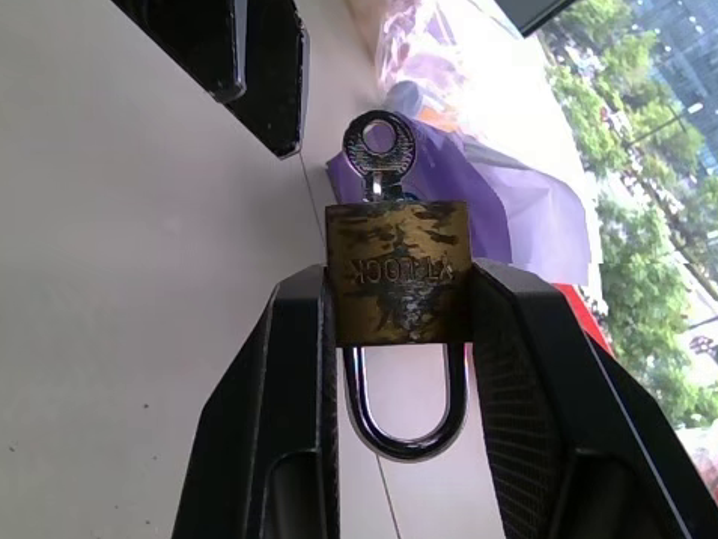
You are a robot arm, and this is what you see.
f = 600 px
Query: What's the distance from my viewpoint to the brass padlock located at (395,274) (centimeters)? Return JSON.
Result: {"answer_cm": 9.5}
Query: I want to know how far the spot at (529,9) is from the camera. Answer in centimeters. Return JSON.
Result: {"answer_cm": 83.7}
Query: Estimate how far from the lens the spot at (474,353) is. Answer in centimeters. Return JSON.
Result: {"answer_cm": 9.7}
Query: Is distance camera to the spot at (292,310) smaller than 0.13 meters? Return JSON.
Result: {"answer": true}
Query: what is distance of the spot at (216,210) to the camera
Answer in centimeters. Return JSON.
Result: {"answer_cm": 27.7}
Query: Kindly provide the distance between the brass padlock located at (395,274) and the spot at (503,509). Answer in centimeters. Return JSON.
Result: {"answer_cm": 3.7}
